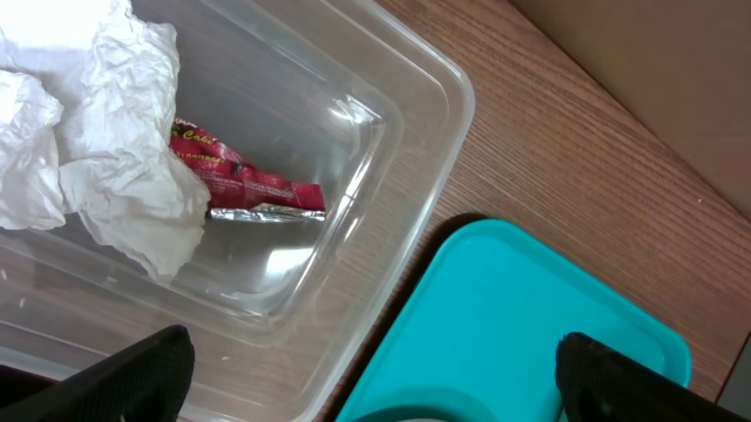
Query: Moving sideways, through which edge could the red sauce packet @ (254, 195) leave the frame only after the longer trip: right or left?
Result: right
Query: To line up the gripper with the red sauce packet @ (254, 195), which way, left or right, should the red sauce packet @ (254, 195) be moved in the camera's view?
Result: right
